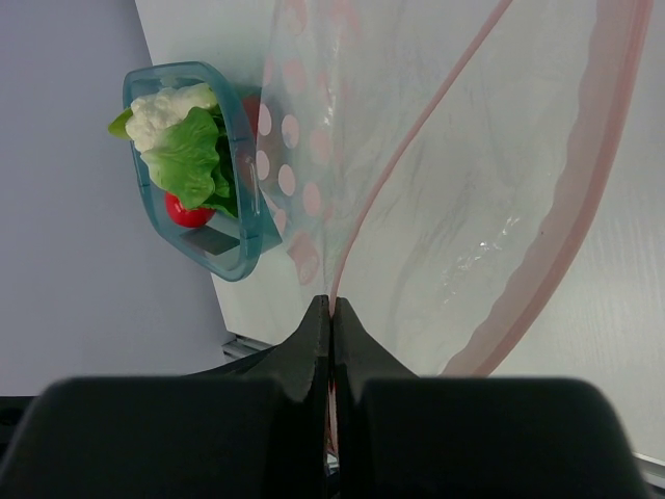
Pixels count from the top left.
Question: I'd like to know which is nearer the camera: point x=536, y=113 or point x=239, y=259.
Answer: point x=536, y=113

Question: Please report the distance between the lens and point x=54, y=475.
Answer: approx. 1.1 inches

Question: Depth of point x=257, y=197 from the viewer?
Answer: approx. 16.7 inches

Question: How far is point x=370, y=255 from me, looking through this camera?
Answer: approx. 14.5 inches

Question: how about point x=145, y=268, is it farther than 70 inches from the camera
Answer: no

Question: How far away does point x=236, y=74 sit from the point where this was shot?
Answer: approx. 20.4 inches

